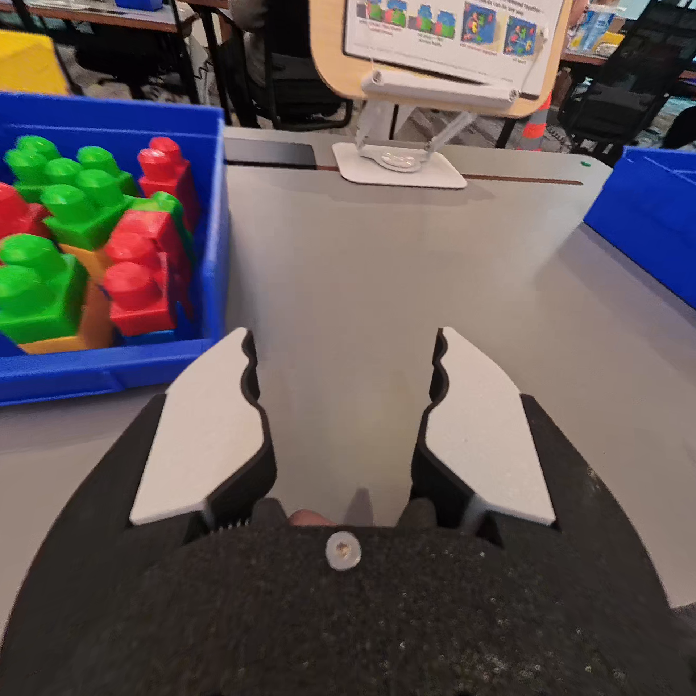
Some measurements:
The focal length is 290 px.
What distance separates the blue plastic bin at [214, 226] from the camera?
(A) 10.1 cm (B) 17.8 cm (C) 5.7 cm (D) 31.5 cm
B
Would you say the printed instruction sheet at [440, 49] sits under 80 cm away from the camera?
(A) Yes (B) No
A
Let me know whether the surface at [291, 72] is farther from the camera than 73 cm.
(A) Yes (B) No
A
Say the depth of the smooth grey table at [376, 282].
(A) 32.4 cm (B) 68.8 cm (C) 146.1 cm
A
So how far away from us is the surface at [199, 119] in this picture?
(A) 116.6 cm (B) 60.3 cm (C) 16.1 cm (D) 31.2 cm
D
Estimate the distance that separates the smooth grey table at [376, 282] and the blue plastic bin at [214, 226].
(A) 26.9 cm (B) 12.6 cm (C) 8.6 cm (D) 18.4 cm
D
